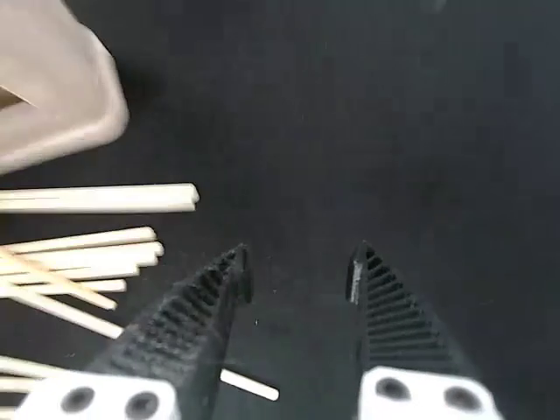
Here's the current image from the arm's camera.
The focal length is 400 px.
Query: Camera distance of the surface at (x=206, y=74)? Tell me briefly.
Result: Maybe 258 mm.
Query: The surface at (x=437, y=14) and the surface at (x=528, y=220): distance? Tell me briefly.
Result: About 145 mm apart.
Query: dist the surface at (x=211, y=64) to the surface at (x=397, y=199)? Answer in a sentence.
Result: My estimate is 148 mm.
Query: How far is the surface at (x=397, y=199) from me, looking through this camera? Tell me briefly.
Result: Looks like 252 mm.
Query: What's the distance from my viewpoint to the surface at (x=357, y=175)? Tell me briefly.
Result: Depth: 253 mm.
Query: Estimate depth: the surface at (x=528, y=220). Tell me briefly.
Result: 251 mm.
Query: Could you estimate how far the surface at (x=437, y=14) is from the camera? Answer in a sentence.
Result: It's roughly 261 mm from the lens.
